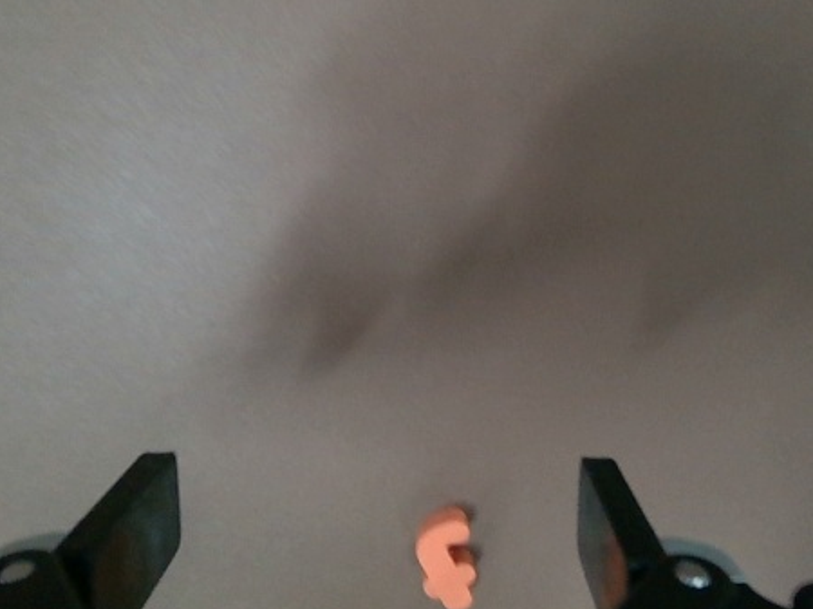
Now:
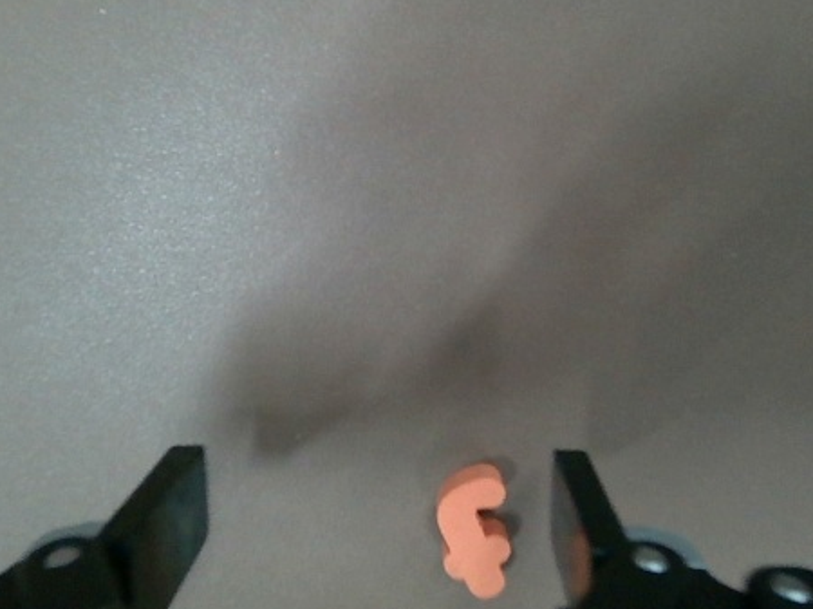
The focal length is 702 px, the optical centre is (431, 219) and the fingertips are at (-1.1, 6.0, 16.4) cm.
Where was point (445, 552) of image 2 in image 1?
[423, 577]
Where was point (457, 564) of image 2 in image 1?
[434, 586]
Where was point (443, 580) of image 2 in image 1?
[423, 599]
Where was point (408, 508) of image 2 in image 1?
[393, 543]
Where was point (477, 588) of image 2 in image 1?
[450, 603]
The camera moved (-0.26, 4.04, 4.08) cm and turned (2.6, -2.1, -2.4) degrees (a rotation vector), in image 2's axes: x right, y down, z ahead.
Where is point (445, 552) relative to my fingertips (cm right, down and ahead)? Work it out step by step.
Match in image 1: (423, 577)
Lens distortion: small
Without the rotation = (423, 577) rotated by (-2.6, 2.1, 2.4) degrees = (433, 618)
Shift in y = 618 − 552 = 66 px
Pixels from centre = 618 − 219 = 399 px
Depth = (focal length × move down − pixels from centre × move ahead) ÷ shift = (702 × 4.04 − 399 × 4.08) ÷ 66 = (2836.08 − 1627.92) ÷ 66 = 1208.16 ÷ 66 = 18.3 cm
Right of the camera = (x − centre x) × depth ÷ focal length = (445 − 431) × 18.3 ÷ 702 = 0.4 cm
Down from the camera = (y − centre y) × depth ÷ focal length = (552 − 219) × 18.3 ÷ 702 = 8.7 cm
From the fingertips = (right, down, depth) − fingertips = (0.4, 8.7, 18.3) − (-1.1, 6.0, 16.4) = (1.5, 2.7, 1.9) cm
Would closing now pinch that exact spot? no
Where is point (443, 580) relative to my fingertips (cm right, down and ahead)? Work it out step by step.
Match in image 1: (423, 599)
Lens distortion: small
Without the rotation = (423, 599) rotated by (-2.6, 2.1, 2.4) degrees = (432, 641)
Shift in y = 641 − 580 = 61 px
Pixels from centre = 641 − 219 = 422 px
Depth = (focal length × move down − pixels from centre × move ahead) ÷ shift = (702 × 4.04 − 422 × 4.08) ÷ 61 = (2836.08 − 1721.76) ÷ 61 = 1114.32 ÷ 61 = 18.3 cm
Right of the camera = (x − centre x) × depth ÷ focal length = (443 − 431) × 18.3 ÷ 702 = 0.3 cm
Down from the camera = (y − centre y) × depth ÷ focal length = (580 − 219) × 18.3 ÷ 702 = 9.4 cm
From the fingertips = (right, down, depth) − fingertips = (0.3, 9.4, 18.3) − (-1.1, 6.0, 16.4) = (1.4, 3.4, 1.9) cm
Would closing now pinch that exact spot? no
